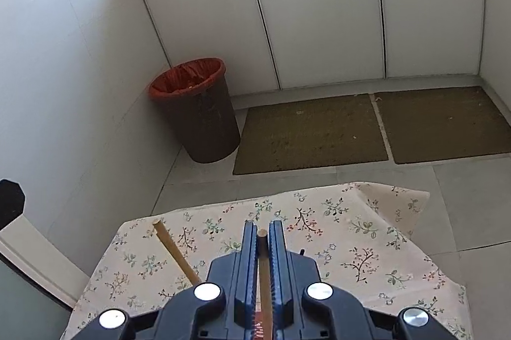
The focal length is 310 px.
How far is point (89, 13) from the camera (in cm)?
68.3
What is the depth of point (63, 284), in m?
0.435
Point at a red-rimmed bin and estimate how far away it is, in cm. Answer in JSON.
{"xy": [193, 97], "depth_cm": 87.1}
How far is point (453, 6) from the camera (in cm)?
80.3
